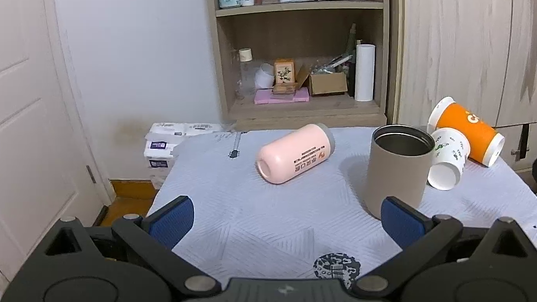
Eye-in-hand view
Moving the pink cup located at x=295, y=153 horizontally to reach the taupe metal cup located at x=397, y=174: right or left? right
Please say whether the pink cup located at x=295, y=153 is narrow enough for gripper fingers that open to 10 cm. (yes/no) Yes
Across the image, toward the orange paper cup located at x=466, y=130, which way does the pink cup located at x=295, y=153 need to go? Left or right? right
